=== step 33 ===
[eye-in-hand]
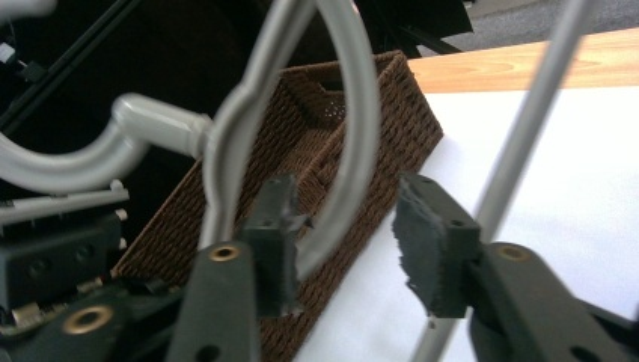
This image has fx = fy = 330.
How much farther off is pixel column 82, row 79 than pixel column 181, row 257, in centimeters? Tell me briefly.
12.7 cm more distance.
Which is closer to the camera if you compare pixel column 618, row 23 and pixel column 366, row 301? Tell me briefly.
Pixel column 366, row 301 is closest.
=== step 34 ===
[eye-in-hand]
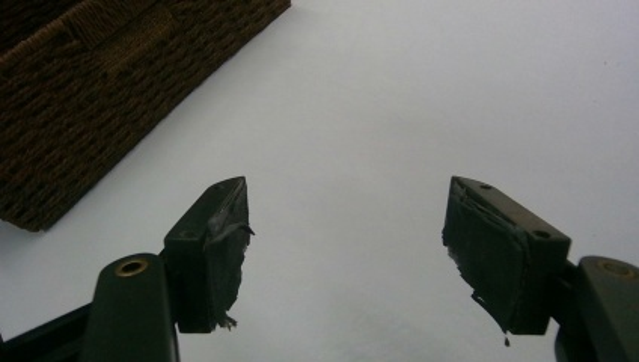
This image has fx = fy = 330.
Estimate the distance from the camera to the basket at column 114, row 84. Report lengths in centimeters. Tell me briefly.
Somewhere near 29.4 cm.
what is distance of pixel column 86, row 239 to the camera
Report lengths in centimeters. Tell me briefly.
That's 28.3 cm.
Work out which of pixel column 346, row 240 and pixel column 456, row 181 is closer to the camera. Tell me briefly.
That's pixel column 456, row 181.
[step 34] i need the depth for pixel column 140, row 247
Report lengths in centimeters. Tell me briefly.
Somewhere near 26.1 cm.
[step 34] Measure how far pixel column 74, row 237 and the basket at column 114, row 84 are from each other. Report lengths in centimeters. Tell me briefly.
~14.1 cm
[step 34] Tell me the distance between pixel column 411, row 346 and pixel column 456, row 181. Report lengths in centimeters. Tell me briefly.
Looks like 11.4 cm.
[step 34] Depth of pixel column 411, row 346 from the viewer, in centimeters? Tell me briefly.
I'd say 17.2 cm.
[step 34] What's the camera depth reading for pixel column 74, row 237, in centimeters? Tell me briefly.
It's 28.7 cm away.
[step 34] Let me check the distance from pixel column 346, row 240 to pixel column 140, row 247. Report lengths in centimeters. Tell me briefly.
Estimated: 16.7 cm.
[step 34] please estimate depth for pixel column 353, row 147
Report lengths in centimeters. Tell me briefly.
25.7 cm from the camera.
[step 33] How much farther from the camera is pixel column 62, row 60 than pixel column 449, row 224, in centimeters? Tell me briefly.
Pixel column 62, row 60 sits 53.3 cm further back.
